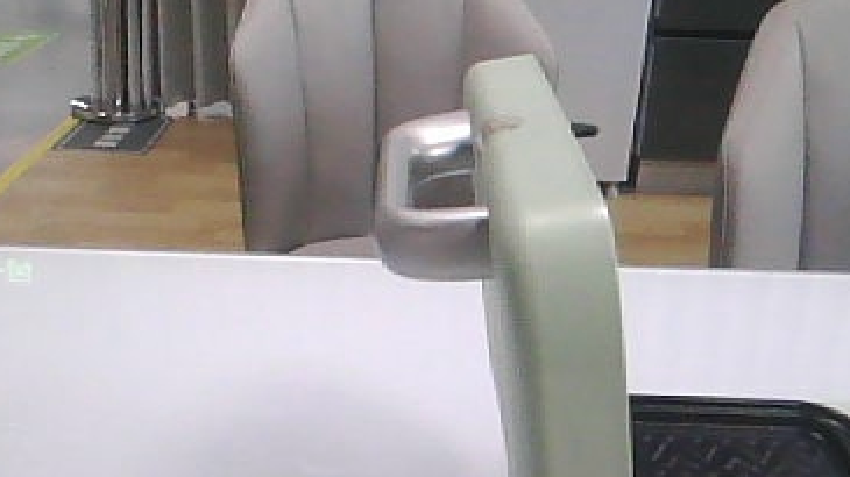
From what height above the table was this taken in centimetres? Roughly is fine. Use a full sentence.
The lens's height over the table is 35 cm.
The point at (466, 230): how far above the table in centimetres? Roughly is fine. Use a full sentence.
Measured up from the table, the point at (466, 230) is at 22 cm.
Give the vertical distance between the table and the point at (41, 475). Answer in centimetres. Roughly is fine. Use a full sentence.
Relative to the table, the height of the point at (41, 475) is 0 cm.
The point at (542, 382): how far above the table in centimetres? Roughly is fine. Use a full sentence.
Measured up from the table, the point at (542, 382) is at 20 cm.
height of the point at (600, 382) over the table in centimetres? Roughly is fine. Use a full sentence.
Measured up from the table, the point at (600, 382) is at 20 cm.
